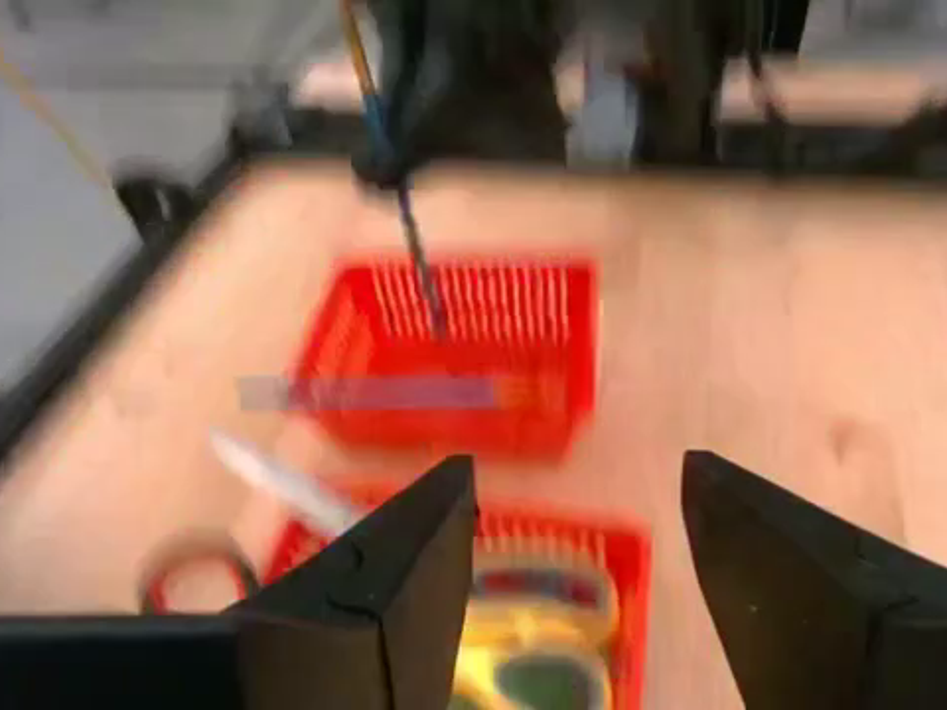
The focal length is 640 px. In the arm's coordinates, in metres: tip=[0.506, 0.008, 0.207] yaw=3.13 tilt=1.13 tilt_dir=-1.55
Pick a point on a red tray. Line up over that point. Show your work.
Red tray: pixel (590, 533)
Going straight down, the gripper lands: below the picture
Offset right in the picture ≈ 0.010 m
Offset up in the picture ≈ 0.070 m
Picture right, in the arm's axes = (cos(yaw), sin(yaw)) = (cos(3.13), sin(3.13)) = (-1.000, 0.012)
Picture up, in the arm's axes = (-sin(yaw), cos(yaw)) = (-0.012, -1.000)
Move = offset right * picture right + offset up * picture up = 0.010 * (-1.000, 0.012) + 0.070 * (-0.012, -1.000) = (-0.011, -0.070) m
New position = tip + move = (0.506, 0.008) + (-0.011, -0.070) = (0.495, -0.062) m
Distance to move = sqrt((-0.011)^2 + (-0.070)^2) = 0.071 m
Lined up to begin with (within 0.02 m)? 0.071 >= 0.02, so no
